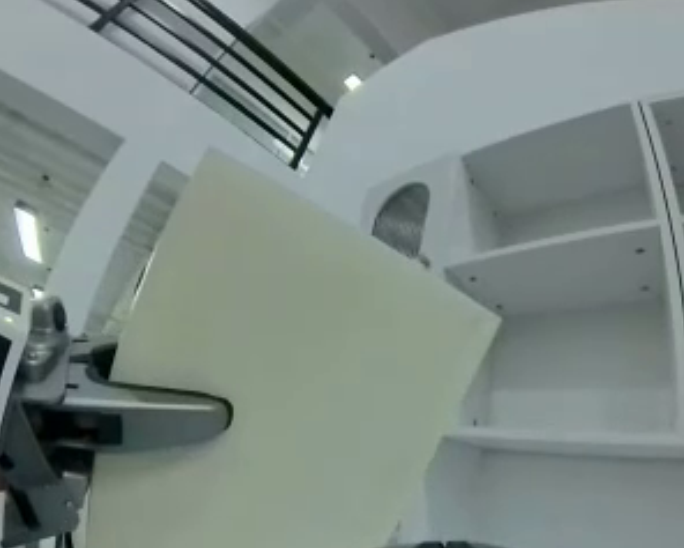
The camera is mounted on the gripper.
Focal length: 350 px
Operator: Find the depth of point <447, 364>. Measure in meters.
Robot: Roughly 0.240 meters.
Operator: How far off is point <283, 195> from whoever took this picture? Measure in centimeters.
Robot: Roughly 22.7 centimeters from the viewpoint.
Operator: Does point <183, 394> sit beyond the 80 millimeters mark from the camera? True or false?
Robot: true
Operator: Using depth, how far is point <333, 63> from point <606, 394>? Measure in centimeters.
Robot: ~517.6 centimeters
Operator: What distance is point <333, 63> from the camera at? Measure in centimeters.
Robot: 466.2 centimeters from the camera.
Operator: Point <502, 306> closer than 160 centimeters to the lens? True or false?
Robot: true
